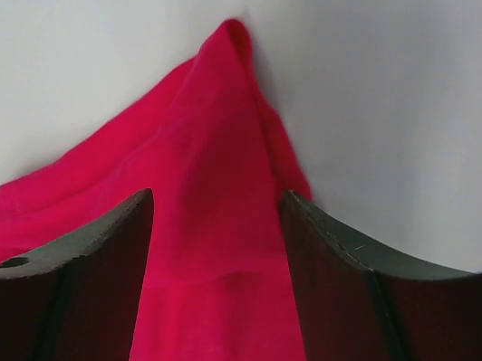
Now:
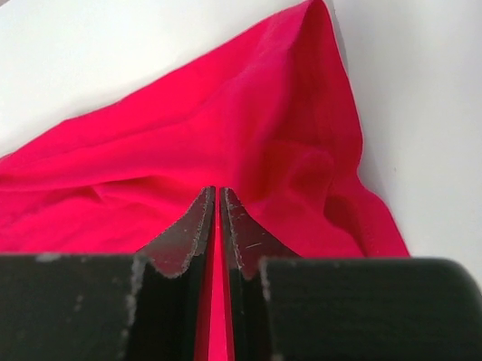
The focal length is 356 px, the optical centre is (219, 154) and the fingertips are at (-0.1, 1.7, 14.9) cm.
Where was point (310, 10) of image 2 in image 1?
[226, 37]
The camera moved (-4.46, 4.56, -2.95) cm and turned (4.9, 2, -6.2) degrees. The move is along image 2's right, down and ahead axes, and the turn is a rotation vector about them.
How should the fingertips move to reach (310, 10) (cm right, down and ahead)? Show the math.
Same point in image 1: (226, 37)
Lens distortion: small
With the camera's turn undone = (226, 37) rotated by (-4.9, -2, 6.2) degrees = (224, 71)
Parallax in x = 224 − 310 = -86 px
Pixels from centre = 224 − 219 = 5 px
Depth = (focal length × move right − pixels from centre × move ahead) ÷ parallax = (356 × (-4.46) − 5 × (-2.95)) ÷ (-86) = (-1587.76 − (-14.75)) ÷ (-86) = -1573.01 ÷ (-86) = 18.3 cm
Right of the camera = (x − centre x) × depth ÷ focal length = (310 − 219) × 18.3 ÷ 356 = 4.7 cm
Down from the camera = (y − centre y) × depth ÷ focal length = (10 − 154) × 18.3 ÷ 356 = -7.4 cm
Offset = (right, down, depth) − fingertips = (4.7, -7.4, 18.3) − (-0.1, 1.7, 14.9) = (4.8, -9.1, 3.4) cm
Between the fingers? no
